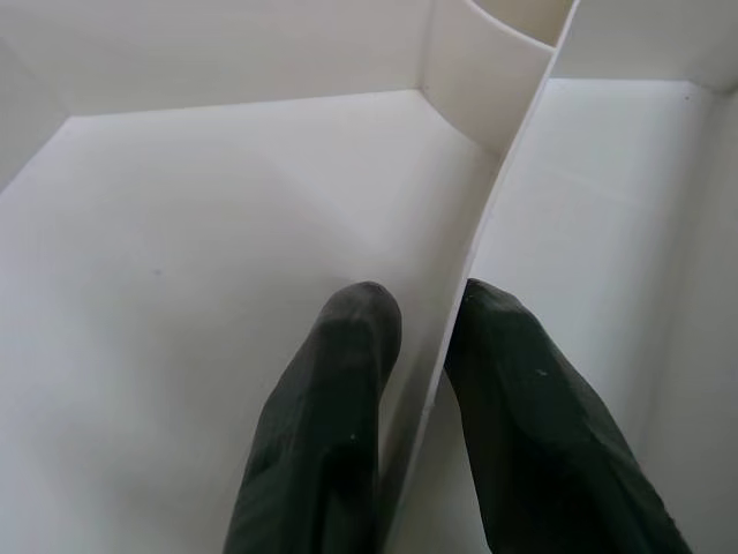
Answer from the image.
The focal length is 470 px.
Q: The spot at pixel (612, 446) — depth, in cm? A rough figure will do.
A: The depth is 6 cm.
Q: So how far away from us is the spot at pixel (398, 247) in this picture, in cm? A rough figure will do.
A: 13 cm or so.
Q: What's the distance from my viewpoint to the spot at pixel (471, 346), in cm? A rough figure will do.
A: Estimated at 8 cm.
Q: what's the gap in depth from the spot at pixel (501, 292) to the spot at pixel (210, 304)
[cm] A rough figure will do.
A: By about 4 cm.
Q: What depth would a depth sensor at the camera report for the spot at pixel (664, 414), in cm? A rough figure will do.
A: Maybe 11 cm.
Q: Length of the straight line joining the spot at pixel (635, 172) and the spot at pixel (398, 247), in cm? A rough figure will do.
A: 8 cm
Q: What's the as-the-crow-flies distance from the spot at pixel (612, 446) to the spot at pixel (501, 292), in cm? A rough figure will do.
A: Best guess: 3 cm.
